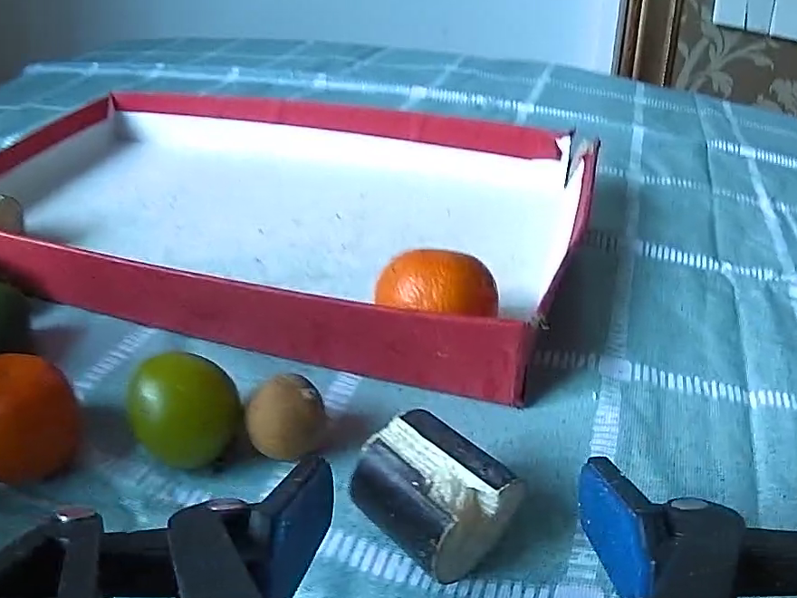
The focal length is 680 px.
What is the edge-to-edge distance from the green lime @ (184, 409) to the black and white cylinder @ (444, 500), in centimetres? 4.2
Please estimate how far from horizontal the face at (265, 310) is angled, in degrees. 83
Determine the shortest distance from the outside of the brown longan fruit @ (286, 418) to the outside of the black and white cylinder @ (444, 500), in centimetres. 2.9
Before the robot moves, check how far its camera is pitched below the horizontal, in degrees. 33
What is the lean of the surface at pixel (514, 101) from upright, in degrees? 90
